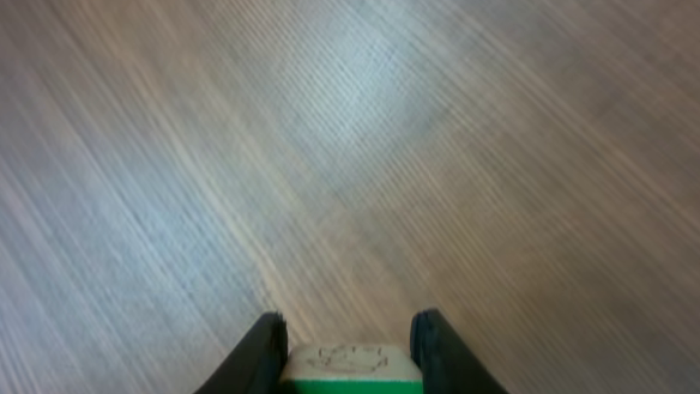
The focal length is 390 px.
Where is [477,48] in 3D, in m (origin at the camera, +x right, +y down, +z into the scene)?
(0.047, -0.055, 0.143)

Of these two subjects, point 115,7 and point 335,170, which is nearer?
point 335,170

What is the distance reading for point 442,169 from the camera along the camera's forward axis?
0.476 ft

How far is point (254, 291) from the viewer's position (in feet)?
0.536

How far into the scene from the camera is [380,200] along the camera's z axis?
151 millimetres

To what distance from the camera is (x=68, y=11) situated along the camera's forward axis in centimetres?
19.5

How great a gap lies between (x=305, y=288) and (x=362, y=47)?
0.325 feet

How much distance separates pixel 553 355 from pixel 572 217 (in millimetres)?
48

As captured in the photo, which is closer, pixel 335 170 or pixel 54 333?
pixel 335 170

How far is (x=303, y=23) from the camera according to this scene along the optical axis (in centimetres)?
16.1

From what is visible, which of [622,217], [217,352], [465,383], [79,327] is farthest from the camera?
[79,327]

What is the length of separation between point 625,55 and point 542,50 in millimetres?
26

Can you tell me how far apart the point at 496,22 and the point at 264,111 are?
0.097 meters

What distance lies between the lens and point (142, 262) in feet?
0.586

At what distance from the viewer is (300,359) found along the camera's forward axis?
84mm

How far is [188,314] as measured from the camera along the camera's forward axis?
172 mm

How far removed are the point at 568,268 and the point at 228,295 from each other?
13.3cm

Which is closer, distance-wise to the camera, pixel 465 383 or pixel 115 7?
pixel 465 383

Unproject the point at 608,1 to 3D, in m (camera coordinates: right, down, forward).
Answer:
(0.089, -0.068, 0.132)

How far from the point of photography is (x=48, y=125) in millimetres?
196

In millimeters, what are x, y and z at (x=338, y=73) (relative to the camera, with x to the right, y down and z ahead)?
(-5, -50, 157)

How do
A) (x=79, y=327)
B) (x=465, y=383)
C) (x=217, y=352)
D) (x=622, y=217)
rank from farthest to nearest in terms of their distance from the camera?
(x=79, y=327) → (x=217, y=352) → (x=622, y=217) → (x=465, y=383)

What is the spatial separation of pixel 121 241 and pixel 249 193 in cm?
7.0
